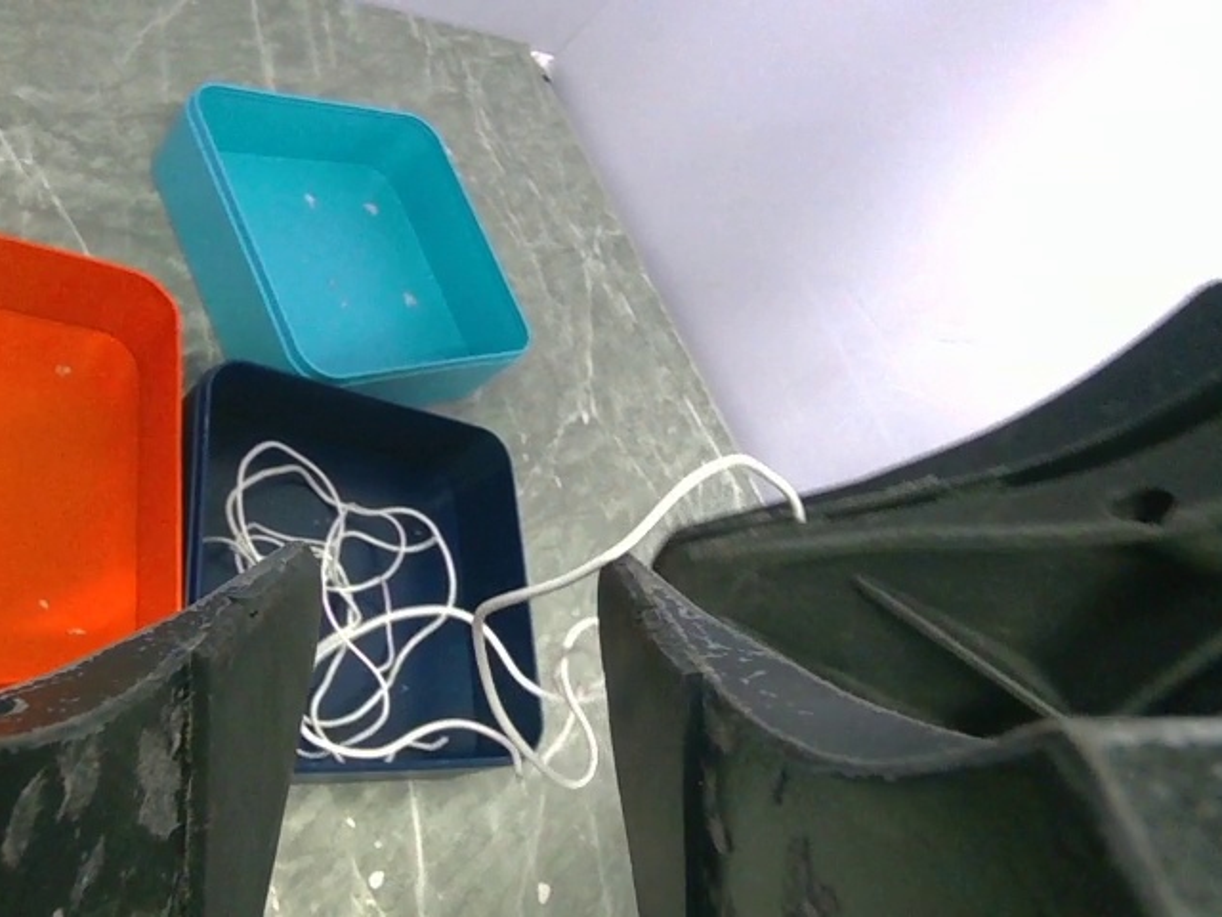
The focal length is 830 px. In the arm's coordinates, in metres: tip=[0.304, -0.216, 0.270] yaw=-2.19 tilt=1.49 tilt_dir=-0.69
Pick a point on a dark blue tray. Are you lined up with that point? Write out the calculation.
Dark blue tray: pixel (411, 459)
Spot straight below the gripper: (61, 785)
Gap right in the picture ≈ 0.141 m
Gap up in the picture ≈ 0.201 m
Picture right, in the arm's axes = (cos(yaw), sin(yaw)) = (cos(-2.19), sin(-2.19)) = (-0.580, -0.814)
Picture up, in the arm's axes = (-sin(yaw), cos(yaw)) = (0.814, -0.580)
Move = gap right × picture right + gap up × picture up = 0.141 × (-0.580, -0.814) + 0.201 × (0.814, -0.580) = (0.082, -0.231) m
Goal = tip + move = (0.304, -0.216) + (0.082, -0.231) = (0.386, -0.447) m
Distance to move = √(0.082² + (-0.231)²) = 0.245 m
Lined up (within 0.02 m)? 0.245 ≥ 0.02, so no
